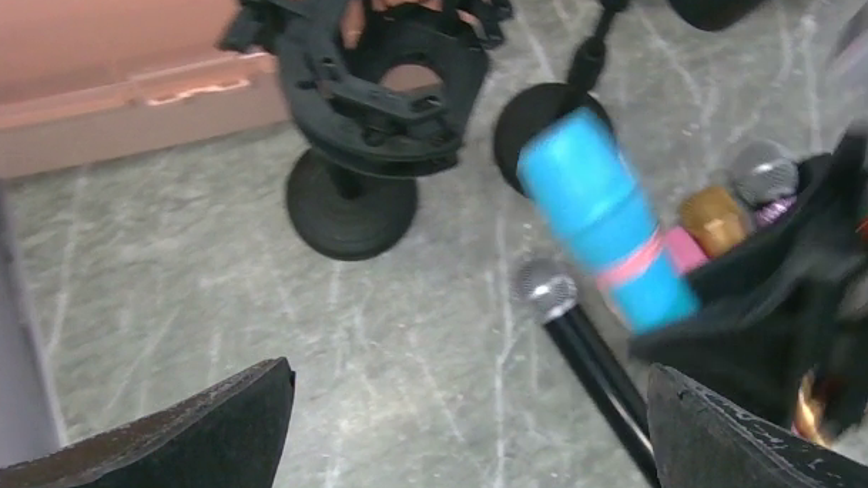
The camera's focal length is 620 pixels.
- How far forward is the dark microphone at x=546, y=287, measured from the fingertips along where the gripper points? Give it in cm.
- 26.0 centimetres.
- Lateral shift needed to align the end effector with the dark microphone at x=546, y=287? Give it in cm.
- 4.9 centimetres to the right.
